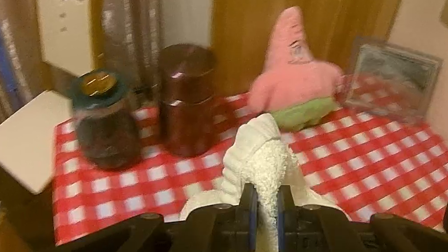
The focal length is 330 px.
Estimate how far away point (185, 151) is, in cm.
60.5
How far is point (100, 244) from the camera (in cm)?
7.1
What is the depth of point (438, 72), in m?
0.709
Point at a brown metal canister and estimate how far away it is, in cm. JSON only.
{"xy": [187, 67], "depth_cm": 51.8}
